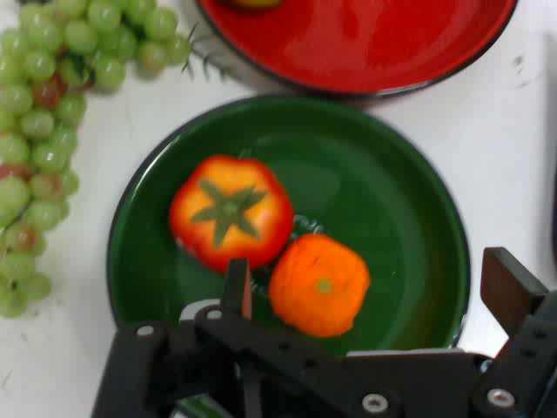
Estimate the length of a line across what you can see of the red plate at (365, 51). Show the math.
True size ≈ 17.3 cm
Opposite edges: (233, 47), (488, 47)
Apparent size = 488 − 233 = 255 px
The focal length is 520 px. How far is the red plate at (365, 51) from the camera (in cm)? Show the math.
Depth = focal length × true size / apparent size = 520 × 17.3 / 255 = 35.3 cm
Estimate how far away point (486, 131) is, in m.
0.373
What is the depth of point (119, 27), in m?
0.359
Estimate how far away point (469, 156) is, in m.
0.368
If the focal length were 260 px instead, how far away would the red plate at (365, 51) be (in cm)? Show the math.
Depth = focal length × true size / apparent size = 260 × 17.3 / 255 = 17.6 cm
